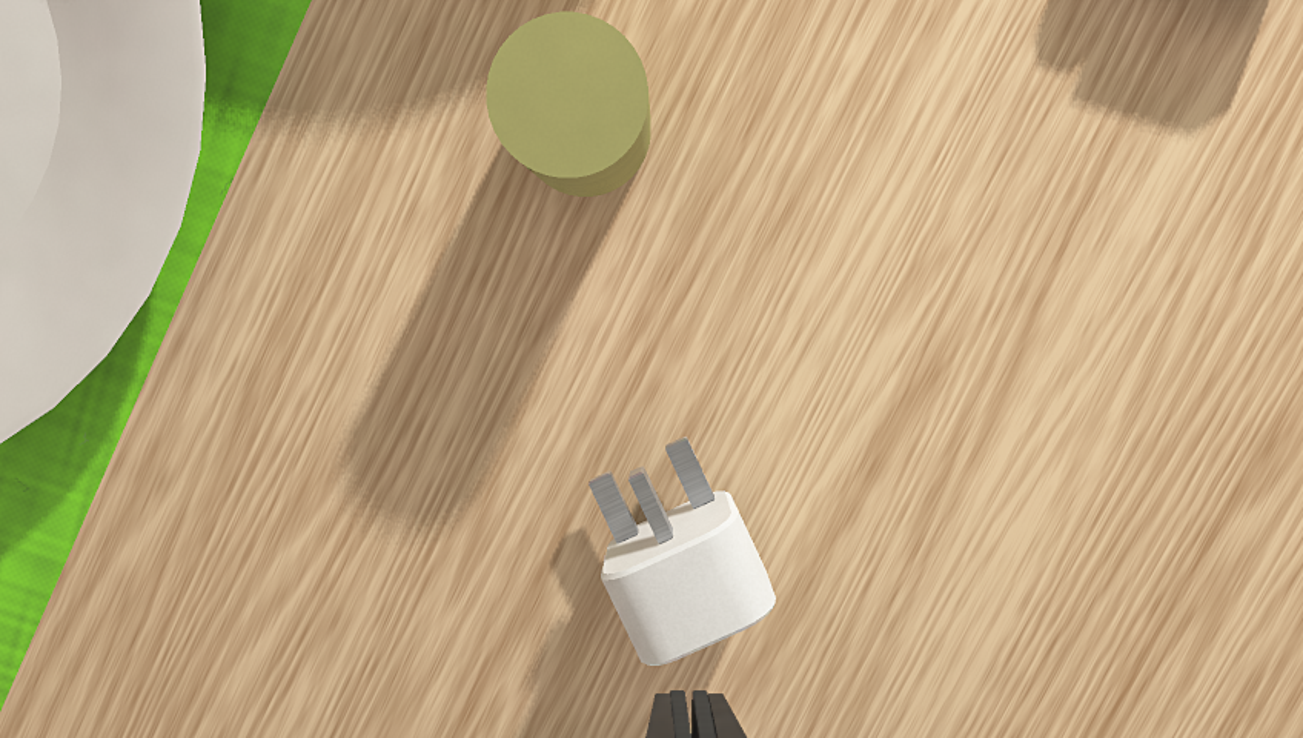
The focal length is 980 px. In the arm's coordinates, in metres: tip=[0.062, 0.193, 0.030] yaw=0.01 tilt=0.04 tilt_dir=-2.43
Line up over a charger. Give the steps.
Charger: pixel (681, 565)
Where the gripper would land: (679, 585)
Error right in the picture ≈ 0.000 m
Error up in the picture ≈ 0.005 m
Picture right, in the arm's axes = (cos(yaw), sin(yaw)) = (cos(0.01), sin(0.01)) = (1.000, 0.010)
Picture up, in the arm's axes = (-sin(yaw), cos(yaw)) = (-0.010, 1.000)
Move = error right × picture right + error up × picture up = 0.000 × (1.000, 0.010) + 0.005 × (-0.010, 1.000) = (0.000, 0.005) m
New position = tip + move = (0.062, 0.193) + (0.000, 0.005) = (0.062, 0.198) m
Length of the move = √(0.000² + 0.005²) = 0.005 m
Lined up before moving (within 0.02 m)? 0.005 < 0.02, so yes
